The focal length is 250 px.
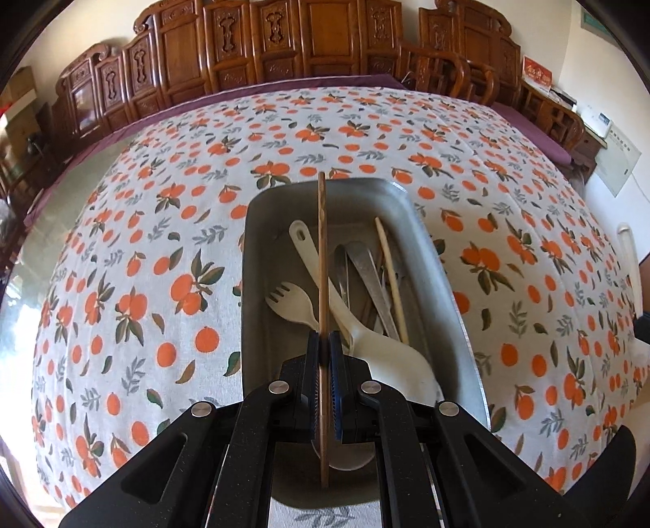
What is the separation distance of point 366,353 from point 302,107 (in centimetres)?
45.8

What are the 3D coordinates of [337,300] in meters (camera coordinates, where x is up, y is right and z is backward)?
(-0.016, 0.008, -0.166)

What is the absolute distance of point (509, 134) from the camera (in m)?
0.40

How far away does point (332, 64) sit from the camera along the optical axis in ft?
2.78

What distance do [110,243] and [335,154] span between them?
1.056 ft

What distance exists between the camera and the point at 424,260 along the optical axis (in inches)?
6.48

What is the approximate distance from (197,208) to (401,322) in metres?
0.24

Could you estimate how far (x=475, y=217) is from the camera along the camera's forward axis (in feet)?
0.80

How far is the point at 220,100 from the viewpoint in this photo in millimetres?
766

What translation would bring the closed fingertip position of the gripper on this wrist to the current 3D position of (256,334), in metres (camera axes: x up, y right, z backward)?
(-0.001, -0.042, -0.018)

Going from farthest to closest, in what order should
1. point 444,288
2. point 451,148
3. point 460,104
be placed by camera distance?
point 460,104
point 451,148
point 444,288

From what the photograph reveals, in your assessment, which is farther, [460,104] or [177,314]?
[460,104]

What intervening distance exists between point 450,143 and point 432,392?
386 mm

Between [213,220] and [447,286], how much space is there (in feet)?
0.74

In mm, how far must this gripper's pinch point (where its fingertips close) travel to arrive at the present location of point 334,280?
74

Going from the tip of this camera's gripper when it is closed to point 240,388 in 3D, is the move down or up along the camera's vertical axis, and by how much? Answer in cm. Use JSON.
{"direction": "down", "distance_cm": 4.5}

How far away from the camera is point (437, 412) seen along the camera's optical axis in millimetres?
64

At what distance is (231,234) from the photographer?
0.756 ft

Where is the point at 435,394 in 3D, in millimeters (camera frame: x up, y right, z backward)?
(-66, 62, -119)

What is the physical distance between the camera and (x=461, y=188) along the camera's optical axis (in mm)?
269

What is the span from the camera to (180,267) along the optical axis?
0.695 ft

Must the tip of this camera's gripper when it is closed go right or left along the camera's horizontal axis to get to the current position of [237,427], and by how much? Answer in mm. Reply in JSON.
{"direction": "left", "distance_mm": 25}

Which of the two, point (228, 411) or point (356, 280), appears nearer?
point (228, 411)

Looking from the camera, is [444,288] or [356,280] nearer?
[444,288]

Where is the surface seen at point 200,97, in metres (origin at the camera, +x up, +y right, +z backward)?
(0.842, -0.583, -0.845)

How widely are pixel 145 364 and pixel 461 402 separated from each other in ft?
0.78

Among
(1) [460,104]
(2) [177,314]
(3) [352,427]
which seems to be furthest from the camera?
(1) [460,104]
